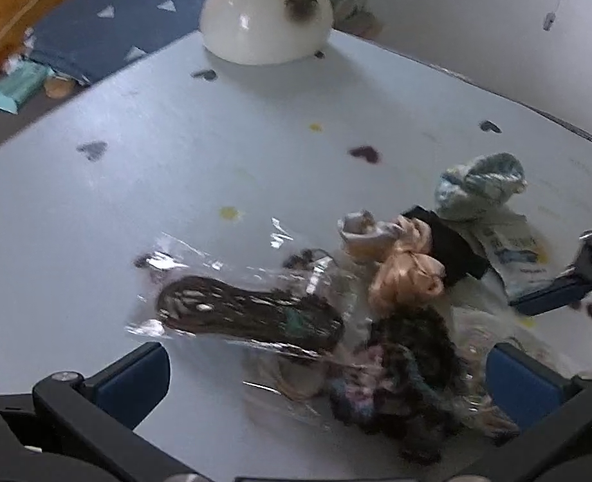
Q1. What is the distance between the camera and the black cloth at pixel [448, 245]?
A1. Around 34.9 centimeters.

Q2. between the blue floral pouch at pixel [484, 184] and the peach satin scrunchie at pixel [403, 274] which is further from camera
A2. The blue floral pouch.

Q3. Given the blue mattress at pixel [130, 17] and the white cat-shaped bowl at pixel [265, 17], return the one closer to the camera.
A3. The white cat-shaped bowl.

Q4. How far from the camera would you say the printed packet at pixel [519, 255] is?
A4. Around 38.9 centimeters.

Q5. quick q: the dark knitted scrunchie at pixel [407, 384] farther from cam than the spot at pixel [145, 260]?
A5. Nope.

